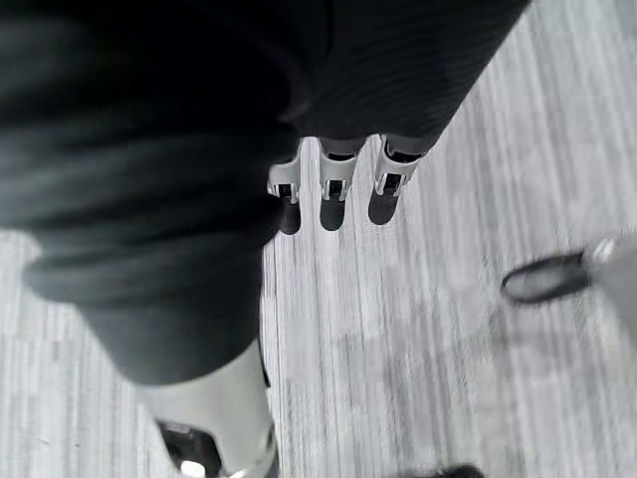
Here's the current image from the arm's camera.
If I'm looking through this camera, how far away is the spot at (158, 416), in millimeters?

Somewhere near 69 mm.

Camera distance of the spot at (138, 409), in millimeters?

Roughly 729 mm.

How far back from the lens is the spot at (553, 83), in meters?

0.509 m from the camera.

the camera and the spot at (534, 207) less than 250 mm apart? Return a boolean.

False

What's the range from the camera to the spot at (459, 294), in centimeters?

It's 53.0 cm away.

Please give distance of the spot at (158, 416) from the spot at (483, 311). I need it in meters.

My estimate is 0.561 m.

